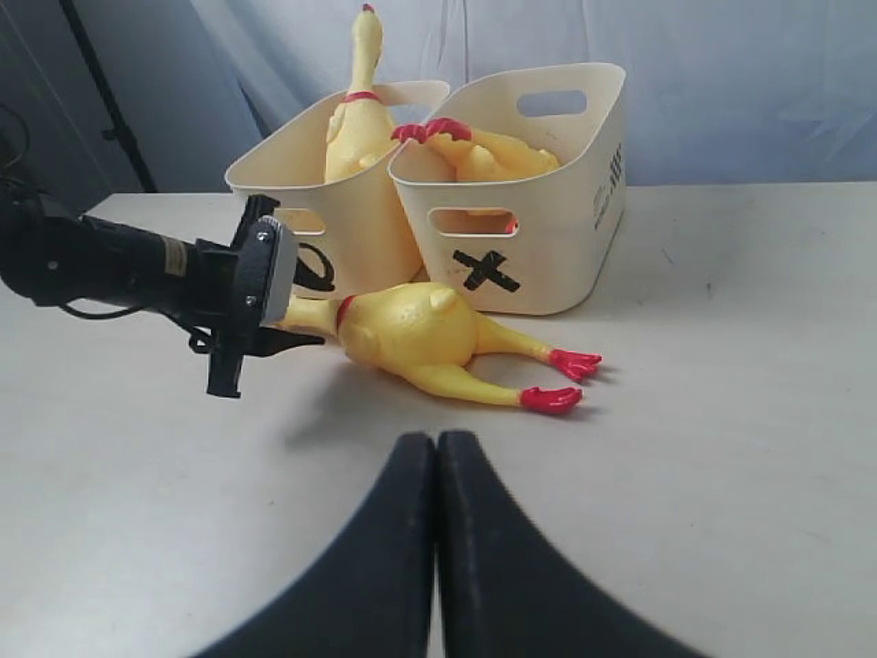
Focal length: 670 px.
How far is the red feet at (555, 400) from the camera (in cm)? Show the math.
Physical span ≈ 4.4 cm
Edge pixels: (521, 402), (580, 400)
Span in the image = √((580 - 521)² + (402 - 400)²) = 59 px
Depth = focal length · physical span / span in the image = 670 · 4.4 / 59 = 50.0 cm
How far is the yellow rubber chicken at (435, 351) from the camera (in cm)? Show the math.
Physical span ≈ 8.3 cm
Edge pixels: (419, 389), (459, 295)
Span in the image = √((459 - 419)² + (389 - 295)²) = 102 px
Depth = focal length · physical span / span in the image = 670 · 8.3 / 102 = 54.5 cm
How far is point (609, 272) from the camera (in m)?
0.639
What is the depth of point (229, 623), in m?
0.434
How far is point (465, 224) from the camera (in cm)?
58.0
